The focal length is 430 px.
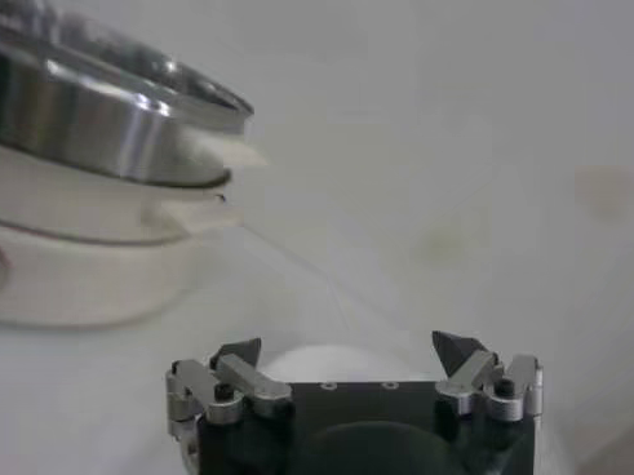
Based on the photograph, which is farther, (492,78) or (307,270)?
(307,270)

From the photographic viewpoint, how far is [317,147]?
0.642 m

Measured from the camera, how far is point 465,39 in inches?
21.63

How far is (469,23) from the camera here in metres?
0.549

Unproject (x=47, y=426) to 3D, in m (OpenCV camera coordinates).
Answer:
(-0.174, 0.122, 0.278)

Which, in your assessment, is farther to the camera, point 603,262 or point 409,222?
point 409,222

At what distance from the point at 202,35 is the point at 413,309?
1.635ft

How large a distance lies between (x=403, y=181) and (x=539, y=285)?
0.733ft

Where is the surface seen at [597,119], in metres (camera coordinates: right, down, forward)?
(0.332, -0.140, 0.494)

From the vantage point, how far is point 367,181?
2.033 ft

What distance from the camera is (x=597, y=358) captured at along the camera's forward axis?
510mm

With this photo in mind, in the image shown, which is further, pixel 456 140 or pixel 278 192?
pixel 278 192

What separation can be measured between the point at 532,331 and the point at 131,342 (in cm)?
46.9

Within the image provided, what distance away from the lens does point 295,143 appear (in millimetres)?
648

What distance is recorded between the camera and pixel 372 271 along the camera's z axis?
624 millimetres

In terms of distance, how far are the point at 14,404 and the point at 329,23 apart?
55.1 centimetres

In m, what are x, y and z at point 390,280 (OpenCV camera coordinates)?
(0.107, 0.062, 0.613)

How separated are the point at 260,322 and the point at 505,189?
1.148ft

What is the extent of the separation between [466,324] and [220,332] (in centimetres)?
33.0

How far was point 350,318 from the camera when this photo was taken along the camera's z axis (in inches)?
25.06

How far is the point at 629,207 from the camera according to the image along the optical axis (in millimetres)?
486
